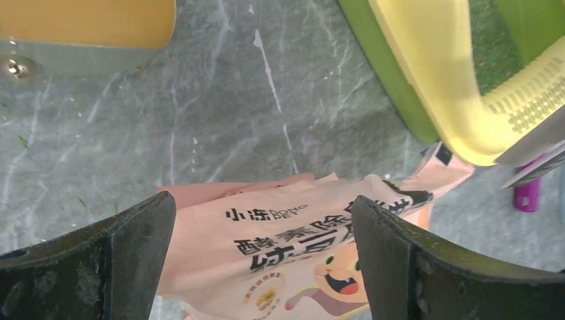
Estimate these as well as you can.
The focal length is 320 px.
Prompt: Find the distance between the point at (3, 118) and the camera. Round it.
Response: around 11 inches

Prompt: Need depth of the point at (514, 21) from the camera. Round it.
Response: around 18 inches

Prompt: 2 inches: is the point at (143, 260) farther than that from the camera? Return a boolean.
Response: true

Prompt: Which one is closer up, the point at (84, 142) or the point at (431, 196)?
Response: the point at (431, 196)

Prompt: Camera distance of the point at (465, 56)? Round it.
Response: around 12 inches

